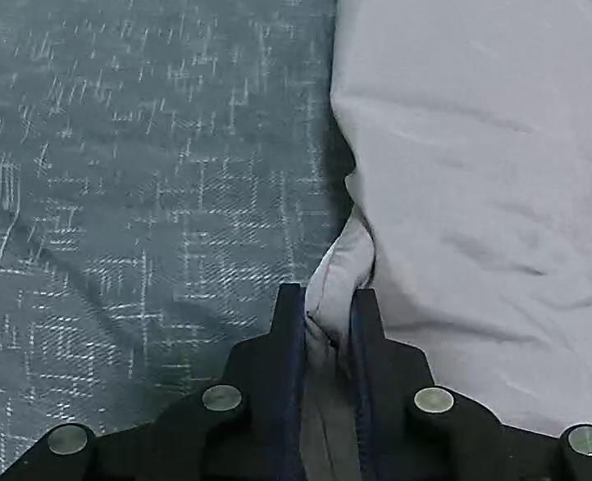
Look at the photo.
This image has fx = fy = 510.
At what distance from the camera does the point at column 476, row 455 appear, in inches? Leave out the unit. 2.6
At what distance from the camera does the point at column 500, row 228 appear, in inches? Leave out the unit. 6.2
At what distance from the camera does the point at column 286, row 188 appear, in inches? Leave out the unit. 7.3
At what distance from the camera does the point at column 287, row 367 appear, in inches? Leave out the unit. 3.6
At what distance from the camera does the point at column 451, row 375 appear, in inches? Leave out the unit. 5.3
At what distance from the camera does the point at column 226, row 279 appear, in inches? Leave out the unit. 6.6
